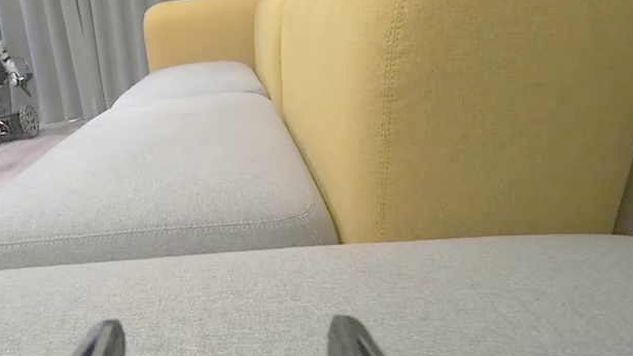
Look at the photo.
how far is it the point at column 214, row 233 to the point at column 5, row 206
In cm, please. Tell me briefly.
~32.4cm
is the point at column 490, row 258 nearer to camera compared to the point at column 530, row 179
Yes
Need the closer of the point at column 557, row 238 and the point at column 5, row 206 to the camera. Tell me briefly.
The point at column 557, row 238 is the nearer one.
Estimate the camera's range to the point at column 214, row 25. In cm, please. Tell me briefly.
About 285.4cm.
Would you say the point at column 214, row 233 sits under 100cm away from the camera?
Yes
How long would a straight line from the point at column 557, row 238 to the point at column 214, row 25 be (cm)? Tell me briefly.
That's roughly 259.9cm.
